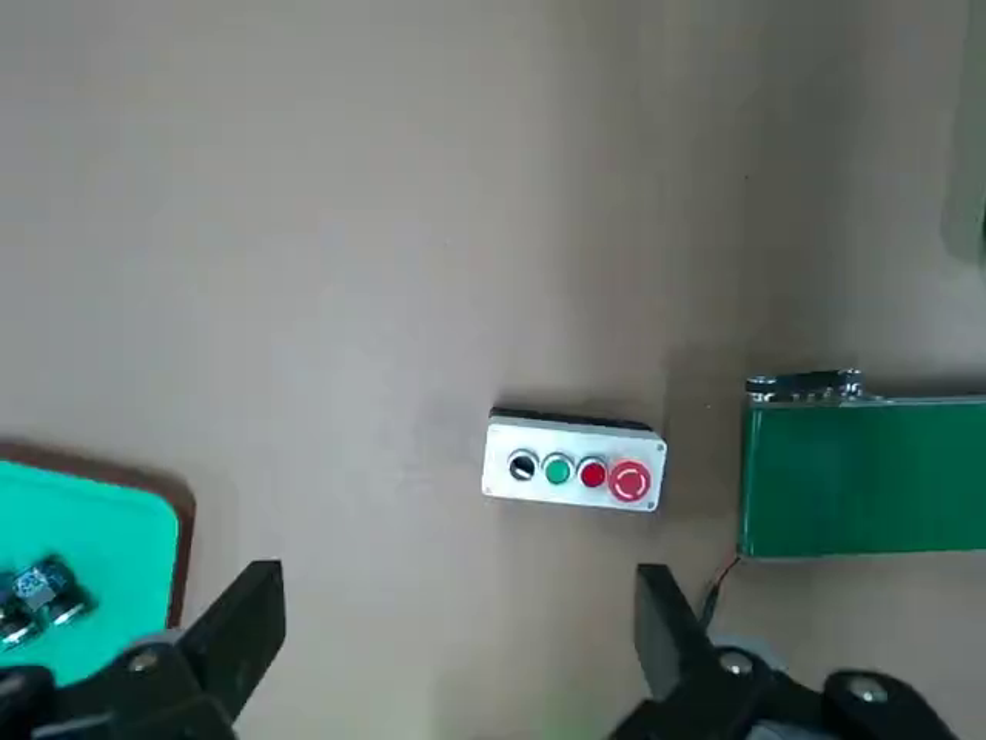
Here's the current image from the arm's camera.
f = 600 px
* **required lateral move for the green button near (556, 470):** right
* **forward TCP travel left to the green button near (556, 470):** 39.4 centimetres
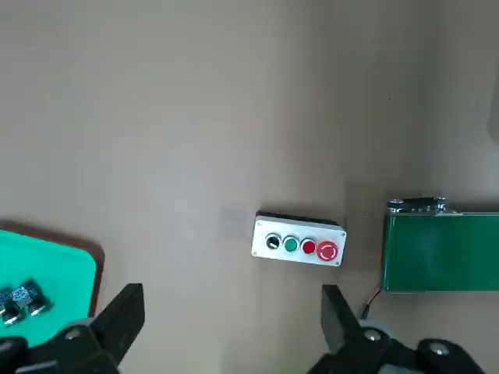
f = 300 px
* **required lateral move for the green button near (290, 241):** right
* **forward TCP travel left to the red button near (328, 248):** 38.4 centimetres
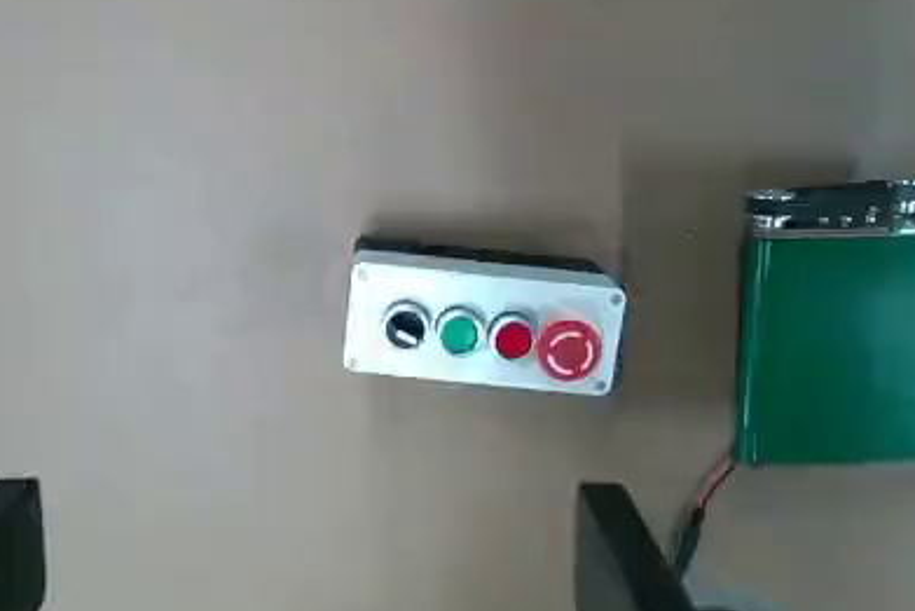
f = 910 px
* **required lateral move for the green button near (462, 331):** right
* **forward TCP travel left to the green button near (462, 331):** 39.3 centimetres
